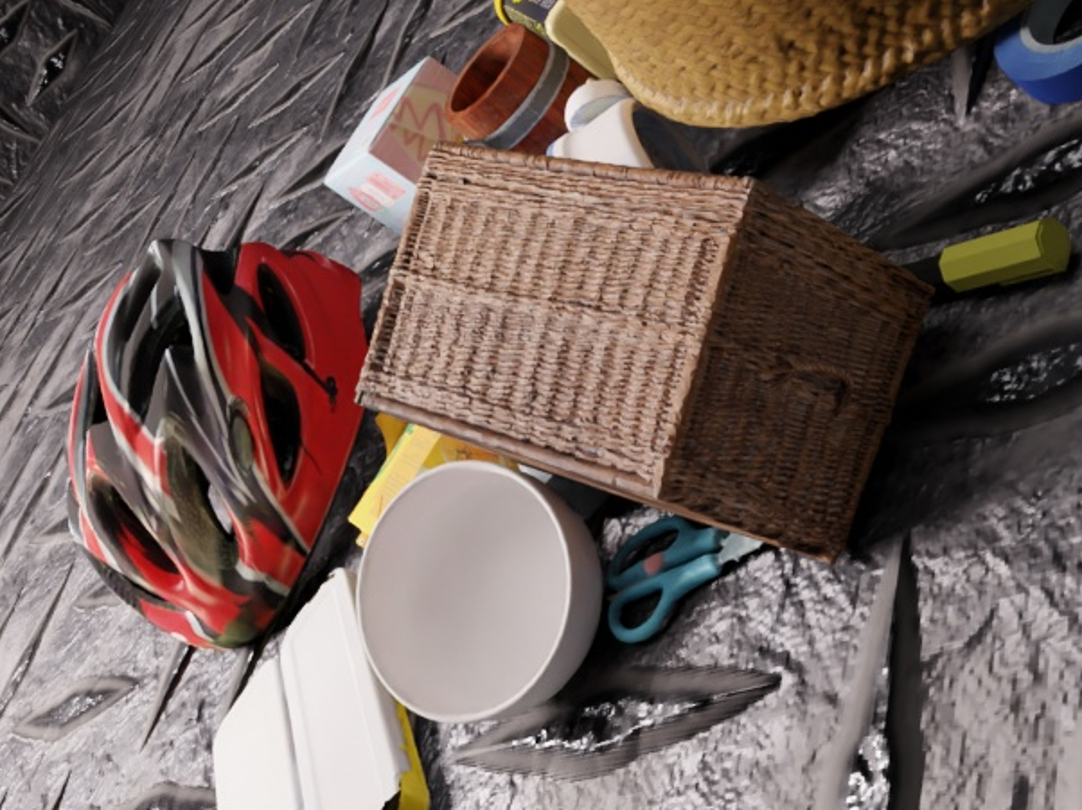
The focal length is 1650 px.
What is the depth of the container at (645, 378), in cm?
63.7
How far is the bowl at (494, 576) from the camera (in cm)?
69.5
